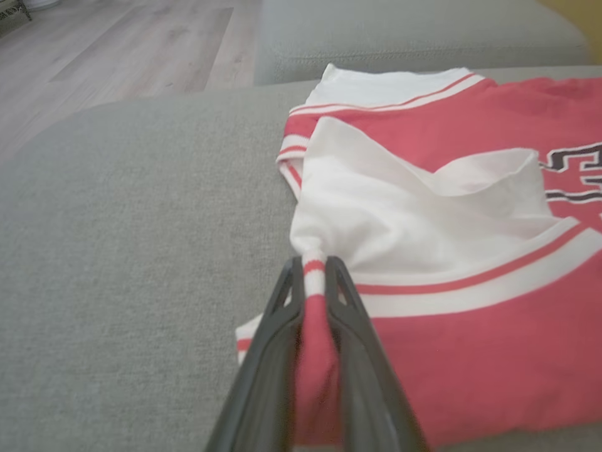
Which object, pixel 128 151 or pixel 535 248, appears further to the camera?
pixel 128 151

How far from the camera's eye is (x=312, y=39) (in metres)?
0.469

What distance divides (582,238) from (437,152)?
0.093 m

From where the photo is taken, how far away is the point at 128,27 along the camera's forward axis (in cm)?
181.6

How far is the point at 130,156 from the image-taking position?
0.782 ft

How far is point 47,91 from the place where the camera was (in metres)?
1.267

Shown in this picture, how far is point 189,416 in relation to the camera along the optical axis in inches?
4.47

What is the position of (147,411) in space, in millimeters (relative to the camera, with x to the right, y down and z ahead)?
(-60, 72, 116)

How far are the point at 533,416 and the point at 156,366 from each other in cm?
14.2

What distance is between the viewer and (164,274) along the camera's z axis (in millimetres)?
157

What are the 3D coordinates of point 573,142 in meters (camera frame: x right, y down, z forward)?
(0.177, -0.055, 0.188)

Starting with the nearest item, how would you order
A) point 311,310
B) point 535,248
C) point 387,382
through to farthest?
point 387,382, point 311,310, point 535,248

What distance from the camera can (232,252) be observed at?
6.36 inches

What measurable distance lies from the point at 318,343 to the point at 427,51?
0.503 meters

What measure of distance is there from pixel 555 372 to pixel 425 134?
0.520 feet

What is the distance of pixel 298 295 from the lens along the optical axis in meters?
0.084

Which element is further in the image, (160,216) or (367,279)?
(160,216)
